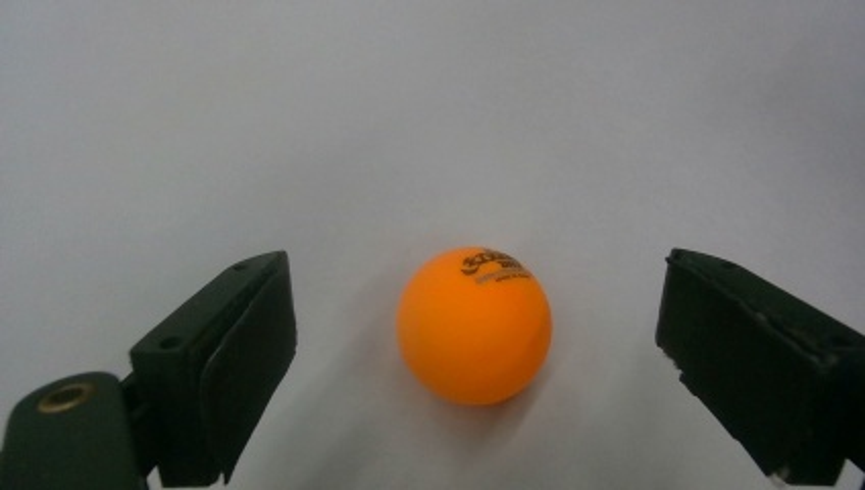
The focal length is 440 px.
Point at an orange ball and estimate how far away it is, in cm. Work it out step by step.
Position in the image: (472, 315)
Opposite edges: (473, 248), (473, 403)
Size in pixels = 403 − 248 = 155 px
True size ≈ 3.7 cm
Distance from the camera = focal length × true size / size in pixels = 440 × 3.7 / 155 = 10.5 cm
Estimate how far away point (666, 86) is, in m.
0.217
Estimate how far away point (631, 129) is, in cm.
19.7
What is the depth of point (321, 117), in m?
0.183
